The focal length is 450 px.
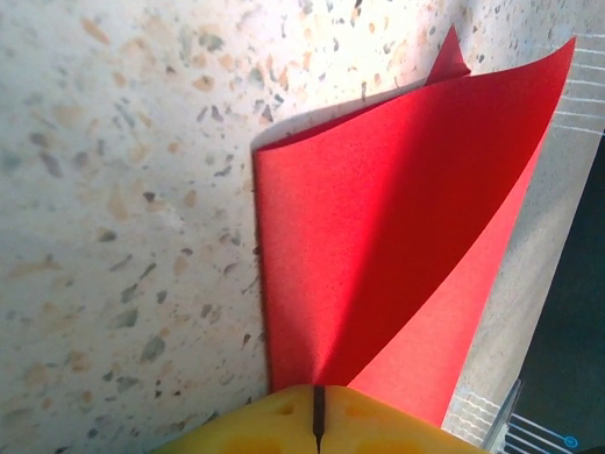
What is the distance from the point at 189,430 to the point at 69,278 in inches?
1.40

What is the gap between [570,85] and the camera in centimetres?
24.0

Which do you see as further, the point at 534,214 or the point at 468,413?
the point at 468,413

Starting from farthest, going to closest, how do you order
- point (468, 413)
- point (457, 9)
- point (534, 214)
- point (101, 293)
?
point (468, 413)
point (534, 214)
point (457, 9)
point (101, 293)

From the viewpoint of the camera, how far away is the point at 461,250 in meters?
0.107

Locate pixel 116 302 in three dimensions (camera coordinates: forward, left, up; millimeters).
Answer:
(53, 22, -9)

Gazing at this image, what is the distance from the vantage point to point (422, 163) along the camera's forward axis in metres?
0.098

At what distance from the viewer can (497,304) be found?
266 millimetres

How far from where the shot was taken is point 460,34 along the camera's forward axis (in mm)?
107

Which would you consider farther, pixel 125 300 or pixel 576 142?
pixel 576 142

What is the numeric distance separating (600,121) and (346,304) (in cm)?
45.1

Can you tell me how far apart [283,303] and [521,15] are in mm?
123

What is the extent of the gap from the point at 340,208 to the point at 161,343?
3.9 cm

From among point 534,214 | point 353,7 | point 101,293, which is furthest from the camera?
point 534,214

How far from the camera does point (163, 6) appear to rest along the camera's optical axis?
0.047 meters

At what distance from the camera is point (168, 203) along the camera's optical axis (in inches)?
2.14

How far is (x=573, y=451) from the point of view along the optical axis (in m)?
0.638

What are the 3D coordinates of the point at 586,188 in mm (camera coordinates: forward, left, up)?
(576, -369, 51)

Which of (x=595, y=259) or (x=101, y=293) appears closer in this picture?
(x=101, y=293)

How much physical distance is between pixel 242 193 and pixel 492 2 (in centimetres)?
9.5

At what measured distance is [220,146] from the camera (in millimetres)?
58

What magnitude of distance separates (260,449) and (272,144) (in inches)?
1.82

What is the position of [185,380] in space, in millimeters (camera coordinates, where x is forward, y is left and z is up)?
(66, 17, -22)
